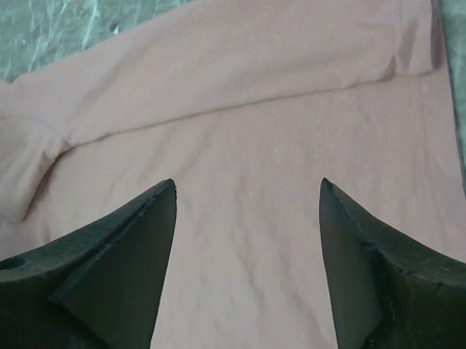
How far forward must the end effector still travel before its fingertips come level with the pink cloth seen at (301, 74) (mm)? around 165 millimeters
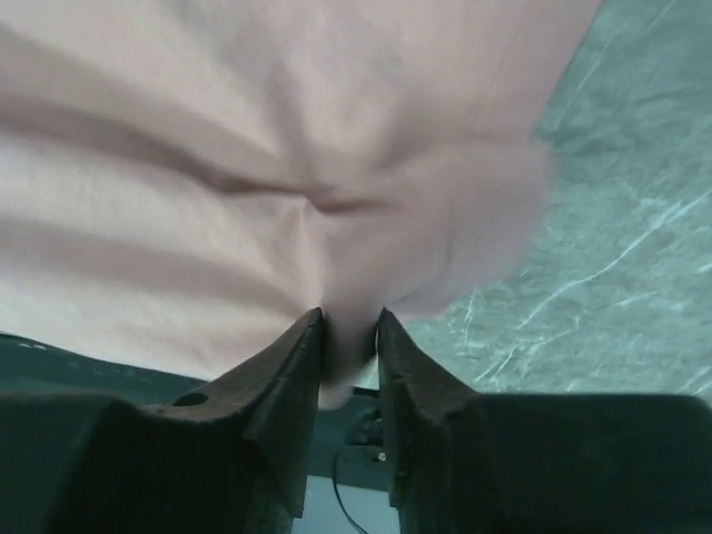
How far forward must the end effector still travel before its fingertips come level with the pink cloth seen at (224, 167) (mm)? around 98 millimeters
